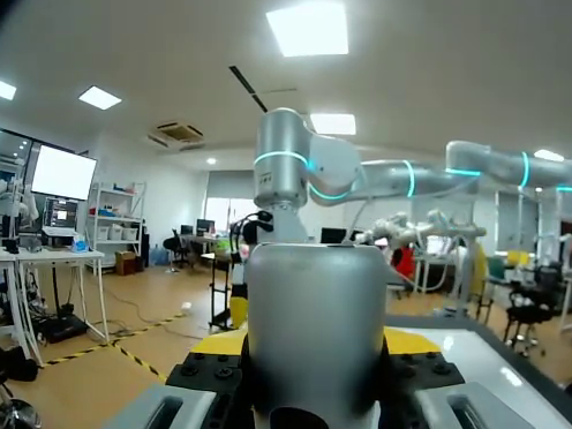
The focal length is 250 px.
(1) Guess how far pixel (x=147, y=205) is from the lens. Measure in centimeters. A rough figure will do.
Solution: 468 centimeters
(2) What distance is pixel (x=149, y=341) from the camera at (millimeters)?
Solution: 1653 millimeters
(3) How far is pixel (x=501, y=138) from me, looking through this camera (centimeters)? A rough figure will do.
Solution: 242 centimeters
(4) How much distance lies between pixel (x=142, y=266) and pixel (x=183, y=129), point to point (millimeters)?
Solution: 2624 millimeters
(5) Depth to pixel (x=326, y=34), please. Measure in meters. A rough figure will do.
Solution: 1.54 meters
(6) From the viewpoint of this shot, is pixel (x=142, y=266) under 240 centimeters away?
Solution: No
